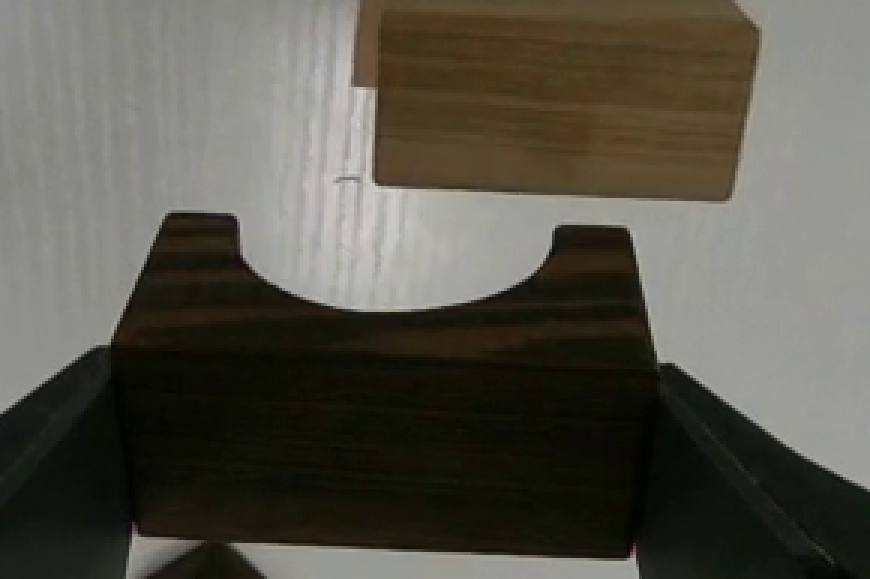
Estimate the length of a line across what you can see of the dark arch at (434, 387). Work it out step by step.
Actual size ≈ 5.9 cm
Opposite edges: (114, 377), (657, 394)
Size in pixels = √((657 − 114)² + (394 − 377)²) = 543 px
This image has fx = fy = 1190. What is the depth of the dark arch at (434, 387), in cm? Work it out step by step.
Depth = focal length × actual size / size in pixels = 1190 × 5.9 / 543 = 12.9 cm
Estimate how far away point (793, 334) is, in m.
0.29
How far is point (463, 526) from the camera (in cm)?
13.6
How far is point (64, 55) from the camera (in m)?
0.26
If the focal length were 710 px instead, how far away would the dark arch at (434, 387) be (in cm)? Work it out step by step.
Depth = focal length × actual size / size in pixels = 710 × 5.9 / 543 = 7.7 cm
